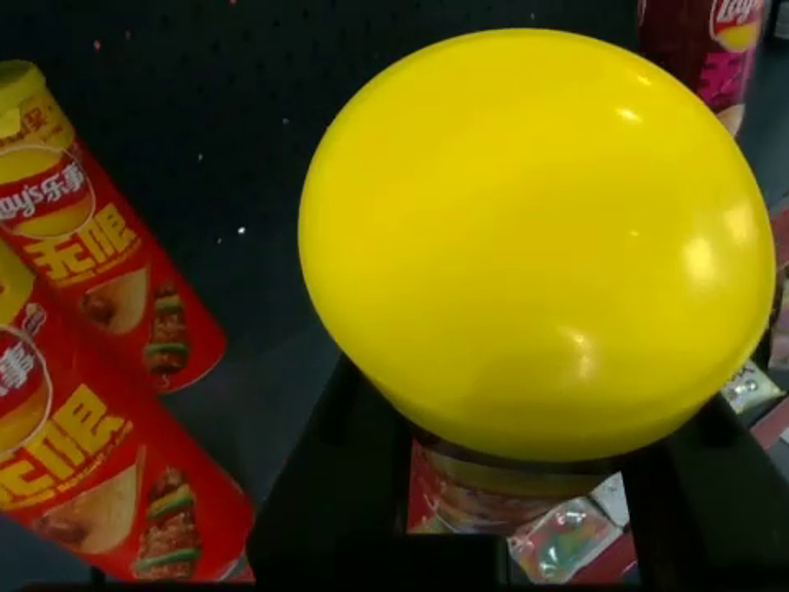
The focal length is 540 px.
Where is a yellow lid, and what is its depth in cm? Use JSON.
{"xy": [535, 247], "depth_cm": 6.9}
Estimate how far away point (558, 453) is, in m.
0.069
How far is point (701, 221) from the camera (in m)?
0.072
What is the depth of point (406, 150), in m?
0.075
